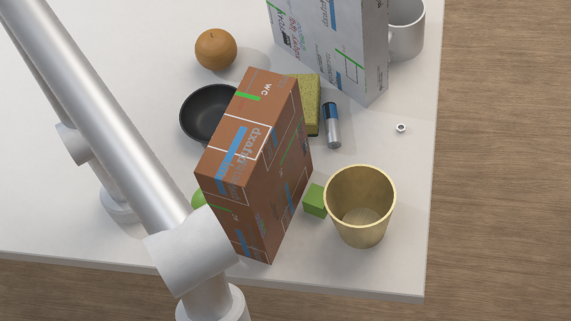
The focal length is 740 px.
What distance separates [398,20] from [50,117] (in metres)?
0.565

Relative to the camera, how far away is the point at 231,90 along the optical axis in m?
1.112

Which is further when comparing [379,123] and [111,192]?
[379,123]

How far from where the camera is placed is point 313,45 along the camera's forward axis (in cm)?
108.1

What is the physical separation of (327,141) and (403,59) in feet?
0.617

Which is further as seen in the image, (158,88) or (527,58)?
(527,58)

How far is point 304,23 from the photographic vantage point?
3.457 ft

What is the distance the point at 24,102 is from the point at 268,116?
1.710 ft

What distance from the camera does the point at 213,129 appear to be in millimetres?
1105

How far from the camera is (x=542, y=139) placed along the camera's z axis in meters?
1.793

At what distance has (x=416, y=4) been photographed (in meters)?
1.110

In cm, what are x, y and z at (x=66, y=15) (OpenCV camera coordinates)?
(-37.5, -24.9, 127.0)

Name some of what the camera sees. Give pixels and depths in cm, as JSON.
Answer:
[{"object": "block", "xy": [315, 201], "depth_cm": 99.1}, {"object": "box", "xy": [257, 164], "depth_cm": 82.2}, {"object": "battery", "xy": [331, 125], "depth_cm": 106.2}, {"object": "mug", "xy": [406, 35], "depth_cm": 108.3}]

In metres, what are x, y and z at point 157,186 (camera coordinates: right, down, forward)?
(-0.112, 0.023, 0.645)

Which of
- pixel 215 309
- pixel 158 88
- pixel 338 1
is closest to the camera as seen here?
pixel 215 309

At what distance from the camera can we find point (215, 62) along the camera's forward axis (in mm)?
1127

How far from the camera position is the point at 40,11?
71.8 centimetres

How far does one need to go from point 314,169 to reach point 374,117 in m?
0.122
